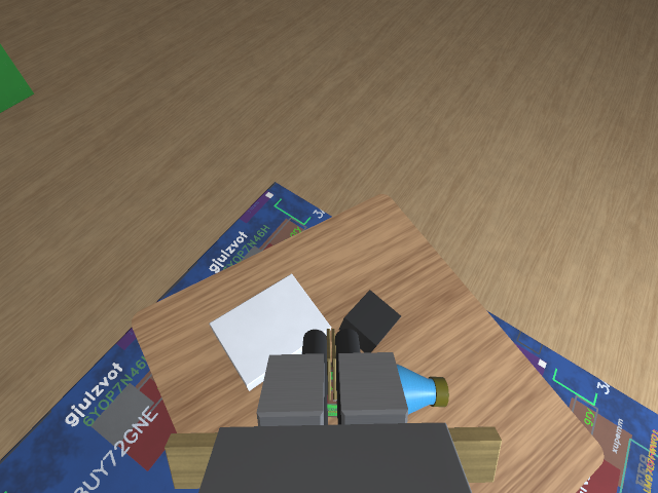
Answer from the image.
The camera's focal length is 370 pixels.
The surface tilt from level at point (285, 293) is 0°.
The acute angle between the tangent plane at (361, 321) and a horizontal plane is 1°.
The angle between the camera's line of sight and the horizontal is 60°.
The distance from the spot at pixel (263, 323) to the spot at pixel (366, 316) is 4.4 inches.
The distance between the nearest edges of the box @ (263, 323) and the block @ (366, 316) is 0.6 inches.
